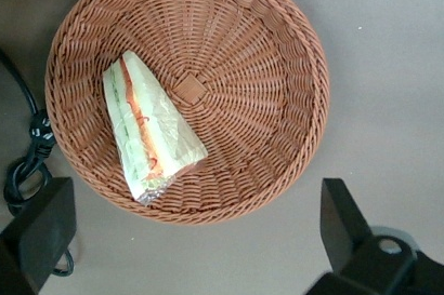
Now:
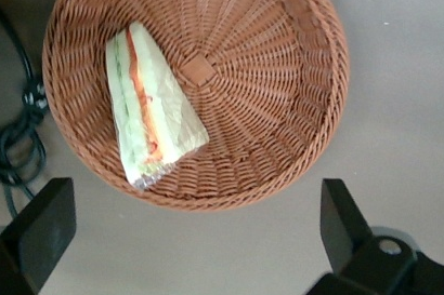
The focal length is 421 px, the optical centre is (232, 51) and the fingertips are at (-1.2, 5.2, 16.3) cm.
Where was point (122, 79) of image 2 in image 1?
[120, 104]
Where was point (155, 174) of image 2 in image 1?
[158, 188]
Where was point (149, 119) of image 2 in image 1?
[147, 138]
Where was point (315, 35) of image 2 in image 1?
[294, 45]
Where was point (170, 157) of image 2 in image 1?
[170, 170]
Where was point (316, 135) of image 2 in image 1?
[306, 138]
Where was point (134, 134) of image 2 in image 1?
[135, 152]
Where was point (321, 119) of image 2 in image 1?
[308, 123]
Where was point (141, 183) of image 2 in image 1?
[145, 197]
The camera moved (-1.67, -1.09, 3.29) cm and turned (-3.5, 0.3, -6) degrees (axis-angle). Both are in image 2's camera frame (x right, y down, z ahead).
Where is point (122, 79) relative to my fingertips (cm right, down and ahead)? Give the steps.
In image 1: (120, 104)
Lens distortion: small
Corrected for the turn = (120, 104) rotated by (3.5, -0.3, 6) degrees = (115, 66)
Parallax in y = 66 - 79 = -13 px
Pixels from centre = 66 - 51 = 15 px
Depth = (focal length * move down - pixels from centre * move ahead) / parallax = (421 * (-1.09) - 15 * 3.29) / (-13) = (-458.89 - 49.35) / (-13) = -508.24 / (-13) = 39.1 cm
Right of the camera = (x - centre x) * depth / focal length = (122 - 232) * 39.1 / 421 = -10.2 cm
Down from the camera = (y - centre y) * depth / focal length = (79 - 51) * 39.1 / 421 = 2.6 cm
From the fingertips = (right, down, depth) - fingertips = (-10.2, 2.6, 39.1) - (-1.2, 5.2, 16.3) = (-9.0, -2.6, 22.8) cm
Between the fingers? no
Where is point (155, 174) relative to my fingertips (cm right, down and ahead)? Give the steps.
In image 1: (158, 188)
Lens distortion: small
Corrected for the turn = (158, 188) rotated by (3.5, -0.3, 6) degrees = (145, 152)
Parallax in y = 152 - 174 = -22 px
Pixels from centre = 152 - 51 = 101 px
Depth = (focal length * move down - pixels from centre * move ahead) / parallax = (421 * (-1.09) - 101 * 3.29) / (-22) = (-458.89 - 332.29) / (-22) = -791.18 / (-22) = 36.0 cm
Right of the camera = (x - centre x) * depth / focal length = (155 - 232) * 36.0 / 421 = -6.6 cm
Down from the camera = (y - centre y) * depth / focal length = (174 - 51) * 36.0 / 421 = 10.5 cm
From the fingertips = (right, down, depth) - fingertips = (-6.6, 10.5, 36.0) - (-1.2, 5.2, 16.3) = (-5.4, 5.3, 19.7) cm
Between the fingers? no
